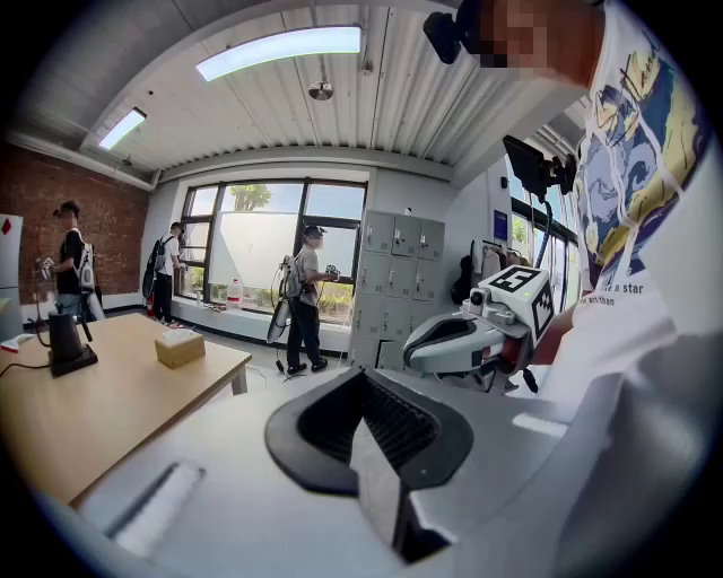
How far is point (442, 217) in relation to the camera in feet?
7.206

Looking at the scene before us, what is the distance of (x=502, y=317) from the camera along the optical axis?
15.1 cm

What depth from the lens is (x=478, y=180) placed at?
2.164 m

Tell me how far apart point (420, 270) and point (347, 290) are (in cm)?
116.6

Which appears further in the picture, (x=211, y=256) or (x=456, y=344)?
(x=211, y=256)

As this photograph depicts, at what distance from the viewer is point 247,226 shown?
243.3 centimetres

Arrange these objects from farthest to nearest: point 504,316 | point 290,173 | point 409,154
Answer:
point 290,173, point 409,154, point 504,316

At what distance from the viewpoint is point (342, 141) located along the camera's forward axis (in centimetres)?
188.3

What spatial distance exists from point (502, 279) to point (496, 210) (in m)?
3.102

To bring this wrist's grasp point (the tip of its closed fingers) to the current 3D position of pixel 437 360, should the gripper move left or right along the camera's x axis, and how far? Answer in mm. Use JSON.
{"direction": "right", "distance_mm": 68}

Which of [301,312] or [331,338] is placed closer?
[301,312]

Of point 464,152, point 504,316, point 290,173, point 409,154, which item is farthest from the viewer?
point 290,173

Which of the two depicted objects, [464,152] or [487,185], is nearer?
[464,152]

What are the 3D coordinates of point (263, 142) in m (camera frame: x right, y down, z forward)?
(-1.386, -2.070, 1.823)

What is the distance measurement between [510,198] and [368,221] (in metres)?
2.679

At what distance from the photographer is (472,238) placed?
220.8 cm

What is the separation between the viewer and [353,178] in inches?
92.92

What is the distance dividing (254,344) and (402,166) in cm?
326.3

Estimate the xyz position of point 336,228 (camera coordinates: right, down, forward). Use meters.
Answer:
(-0.355, -0.856, 2.448)

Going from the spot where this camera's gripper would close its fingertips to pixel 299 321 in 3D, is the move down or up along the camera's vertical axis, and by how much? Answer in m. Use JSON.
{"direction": "down", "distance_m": 0.316}

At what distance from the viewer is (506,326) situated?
14.4 centimetres

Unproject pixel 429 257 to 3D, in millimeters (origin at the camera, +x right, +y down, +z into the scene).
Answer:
(760, -305, 1762)

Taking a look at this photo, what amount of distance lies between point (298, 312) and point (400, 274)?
1128 millimetres

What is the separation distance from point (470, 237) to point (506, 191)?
1.293 m

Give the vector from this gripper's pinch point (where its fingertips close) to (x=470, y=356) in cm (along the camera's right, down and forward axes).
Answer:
(10.2, 1.7, 3.5)

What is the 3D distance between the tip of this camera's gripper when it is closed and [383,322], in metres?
1.718

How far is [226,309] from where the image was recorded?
2234mm
